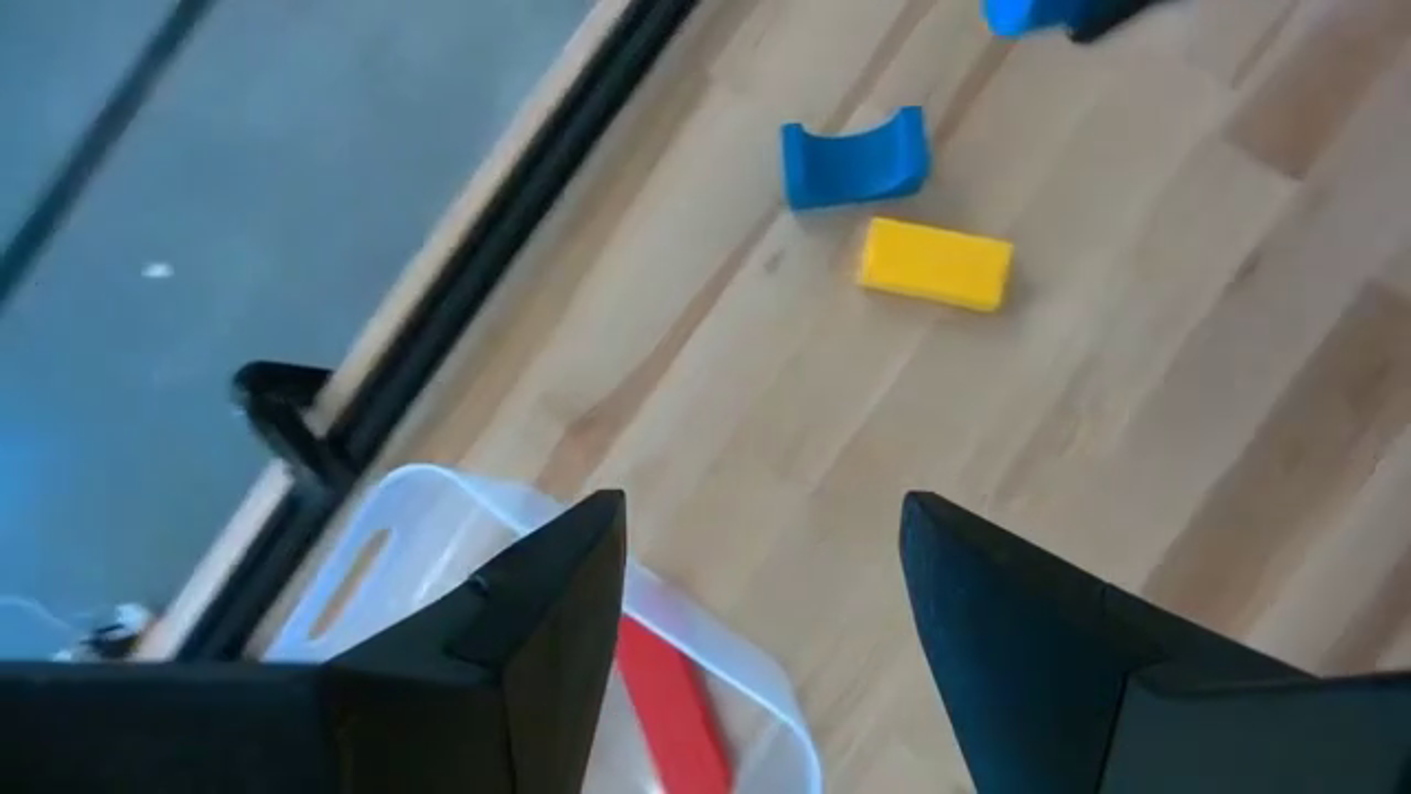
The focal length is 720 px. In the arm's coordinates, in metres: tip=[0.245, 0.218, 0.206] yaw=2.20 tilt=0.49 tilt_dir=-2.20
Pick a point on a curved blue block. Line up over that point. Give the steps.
Curved blue block: pixel (865, 166)
Going straight down, the gripper lands at: (813, 500)
Error right in the picture ≈ 0.027 m
Error up in the picture ≈ 0.151 m
Picture right, in the arm's axes = (cos(yaw), sin(yaw)) = (cos(2.20), sin(2.20)) = (-0.589, 0.808)
Picture up, in the arm's axes = (-sin(yaw), cos(yaw)) = (-0.808, -0.589)
Move = error right × picture right + error up × picture up = 0.027 × (-0.589, 0.808) + 0.151 × (-0.808, -0.589) = (-0.138, -0.067) m
Target = tip + move = (0.245, 0.218) + (-0.138, -0.067) = (0.107, 0.151) m
Distance to move = √((-0.138)² + (-0.067)²) = 0.153 m
Already lined up (within 0.02 m)? 0.153 ≥ 0.02, so no
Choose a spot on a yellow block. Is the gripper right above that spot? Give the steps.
Yellow block: pixel (929, 263)
Going straight down, the gripper lands at: (813, 500)
Error right in the picture ≈ 0.054 m
Error up in the picture ≈ 0.103 m
Picture right, in the arm's axes = (cos(yaw), sin(yaw)) = (cos(2.20), sin(2.20)) = (-0.589, 0.808)
Picture up, in the arm's axes = (-sin(yaw), cos(yaw)) = (-0.808, -0.589)
Move = error right × picture right + error up × picture up = 0.054 × (-0.589, 0.808) + 0.103 × (-0.808, -0.589) = (-0.115, -0.017) m
Target = tip + move = (0.245, 0.218) + (-0.115, -0.017) = (0.130, 0.201) m
Distance to move = √((-0.115)² + (-0.017)²) = 0.116 m
Lined up (within 0.02 m)? 0.116 ≥ 0.02, so no
